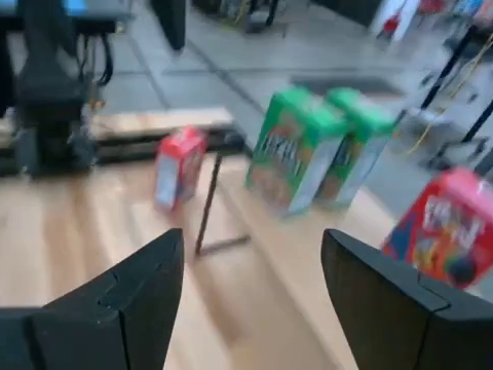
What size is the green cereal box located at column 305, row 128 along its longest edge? 12.3 centimetres.
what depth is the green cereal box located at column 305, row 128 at 31.5 centimetres.
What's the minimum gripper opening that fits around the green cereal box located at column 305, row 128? 8.0 centimetres.
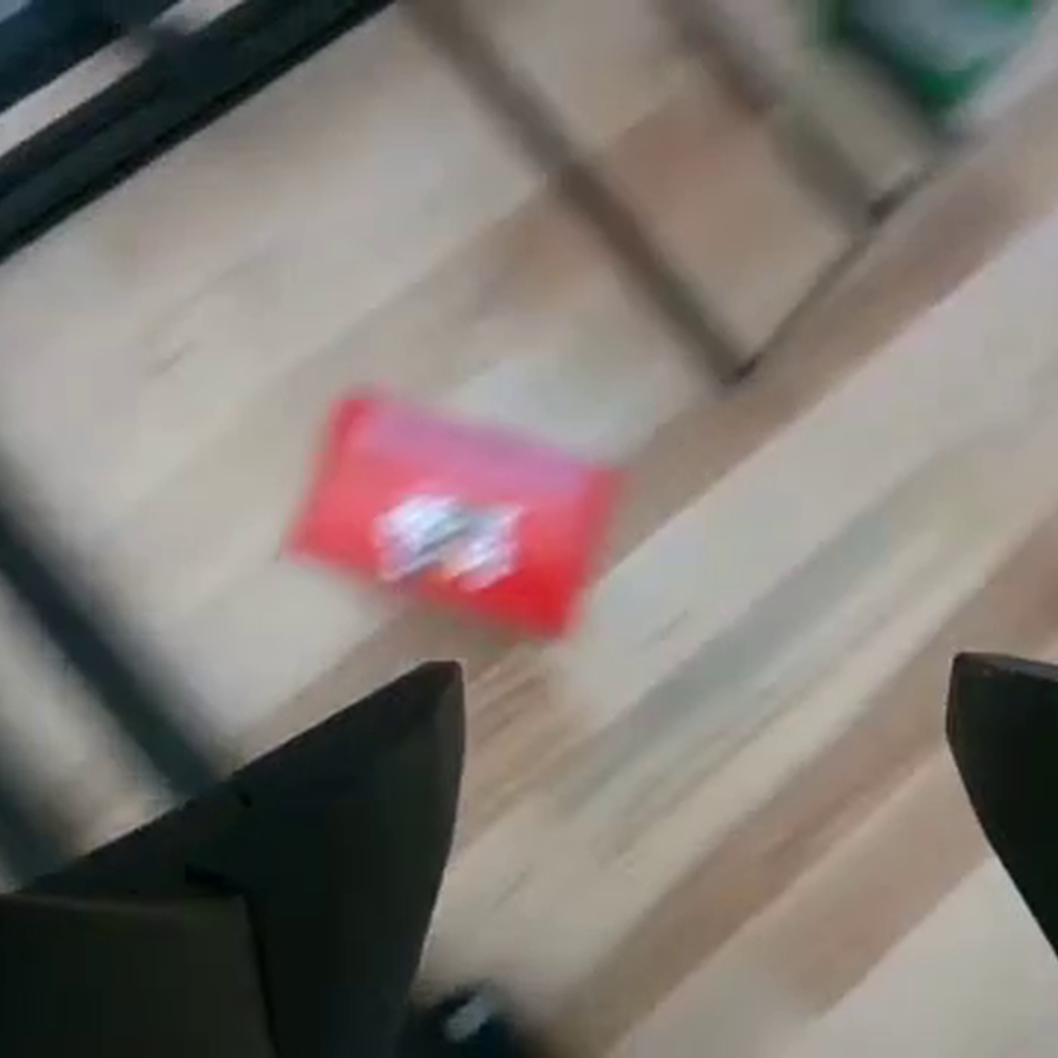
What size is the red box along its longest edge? 6.8 centimetres.
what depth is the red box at 22.7 centimetres.
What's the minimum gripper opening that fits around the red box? 4.3 centimetres.
